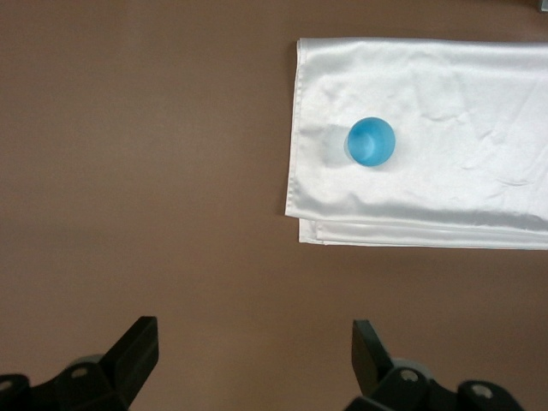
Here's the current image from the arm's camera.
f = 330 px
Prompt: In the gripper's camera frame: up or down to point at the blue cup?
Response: I'd say up.

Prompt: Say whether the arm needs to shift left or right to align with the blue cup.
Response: Easy: right.

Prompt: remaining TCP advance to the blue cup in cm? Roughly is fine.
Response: 39 cm forward.

